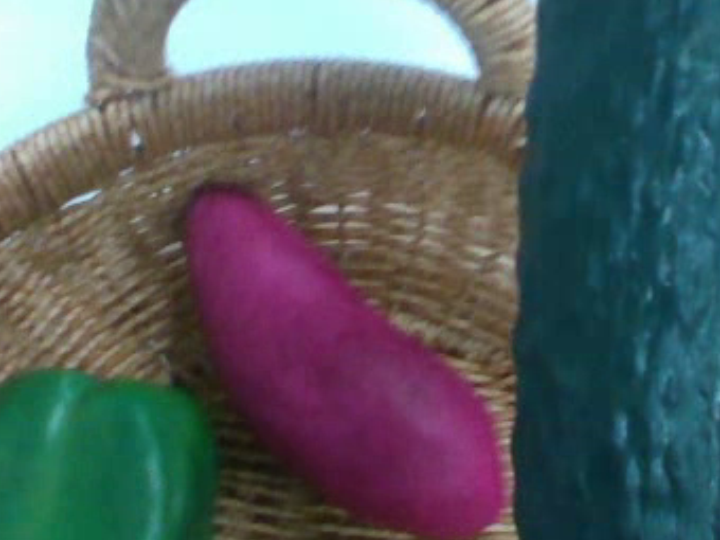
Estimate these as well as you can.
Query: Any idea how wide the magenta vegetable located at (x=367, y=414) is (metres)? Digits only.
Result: 0.044
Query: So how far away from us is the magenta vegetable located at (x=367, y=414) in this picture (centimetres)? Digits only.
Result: 31.3
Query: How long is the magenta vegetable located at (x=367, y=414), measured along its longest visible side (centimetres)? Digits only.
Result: 10.5
